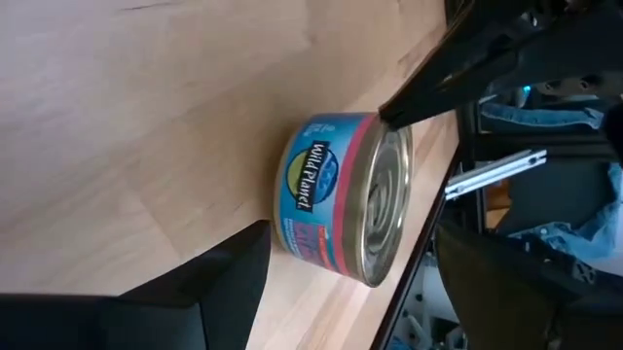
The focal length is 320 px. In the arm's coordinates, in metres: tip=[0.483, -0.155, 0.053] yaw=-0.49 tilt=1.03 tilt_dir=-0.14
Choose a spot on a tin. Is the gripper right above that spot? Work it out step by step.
Tin: pixel (343, 189)
Going straight down, the gripper lands at: (233, 218)
Gap right in the picture ≈ 0.015 m
Gap up in the picture ≈ 0.014 m
Picture right, in the arm's axes = (cos(yaw), sin(yaw)) = (cos(-0.49), sin(-0.49)) = (0.882, -0.471)
Picture up, in the arm's axes = (-sin(yaw), cos(yaw)) = (0.471, 0.882)
Move = gap right · picture right + gap up · picture up = 0.015 · (0.882, -0.471) + 0.014 · (0.471, 0.882) = (0.020, 0.005) m
New position = tip + move = (0.483, -0.155) + (0.020, 0.005) = (0.503, -0.150) m
Length of the move = √(0.020² + 0.005²) = 0.021 m
Lined up (within 0.02 m)? 0.021 ≥ 0.02, so no
